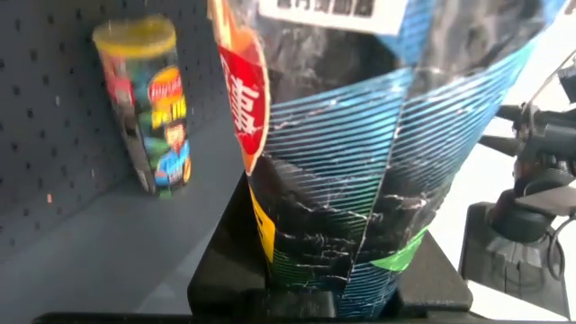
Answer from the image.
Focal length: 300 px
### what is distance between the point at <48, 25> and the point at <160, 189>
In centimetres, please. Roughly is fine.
20

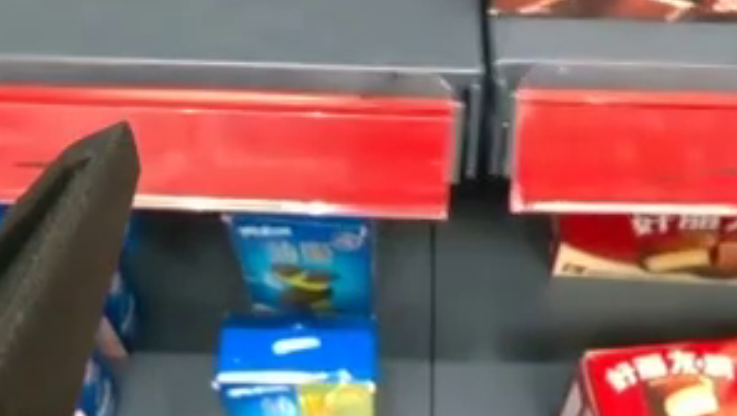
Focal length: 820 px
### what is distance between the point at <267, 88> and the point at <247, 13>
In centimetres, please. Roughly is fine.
3

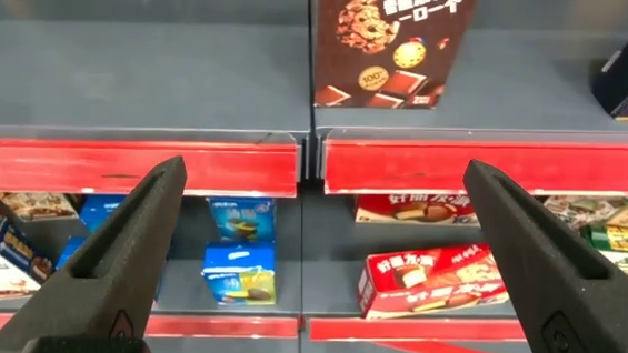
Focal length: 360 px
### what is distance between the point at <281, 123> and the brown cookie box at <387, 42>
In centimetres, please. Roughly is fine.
9

